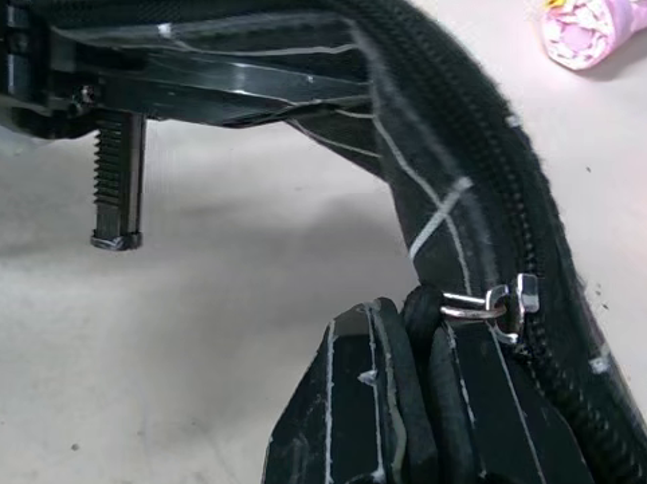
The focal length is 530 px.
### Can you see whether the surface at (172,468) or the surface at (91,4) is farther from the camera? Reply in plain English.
The surface at (172,468) is the more distant one.

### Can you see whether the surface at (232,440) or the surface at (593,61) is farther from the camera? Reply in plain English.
The surface at (593,61) is the more distant one.

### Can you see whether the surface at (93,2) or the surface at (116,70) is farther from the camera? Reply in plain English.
The surface at (116,70) is the more distant one.

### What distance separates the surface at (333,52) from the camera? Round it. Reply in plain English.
It's 10cm away.

